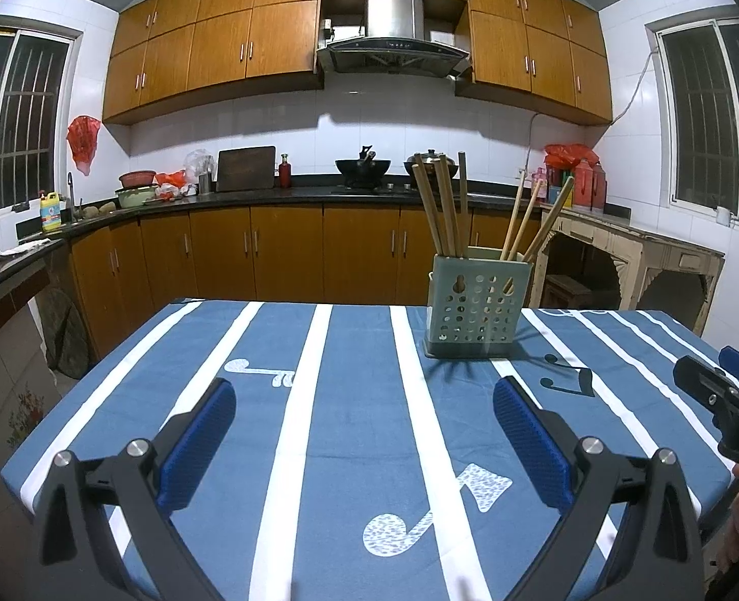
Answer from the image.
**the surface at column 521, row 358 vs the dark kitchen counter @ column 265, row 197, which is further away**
The dark kitchen counter @ column 265, row 197.

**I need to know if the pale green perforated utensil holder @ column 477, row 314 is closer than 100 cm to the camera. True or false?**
True.

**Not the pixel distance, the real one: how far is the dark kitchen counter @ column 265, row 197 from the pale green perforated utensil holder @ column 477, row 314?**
143 cm.

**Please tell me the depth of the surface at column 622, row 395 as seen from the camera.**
32 cm.

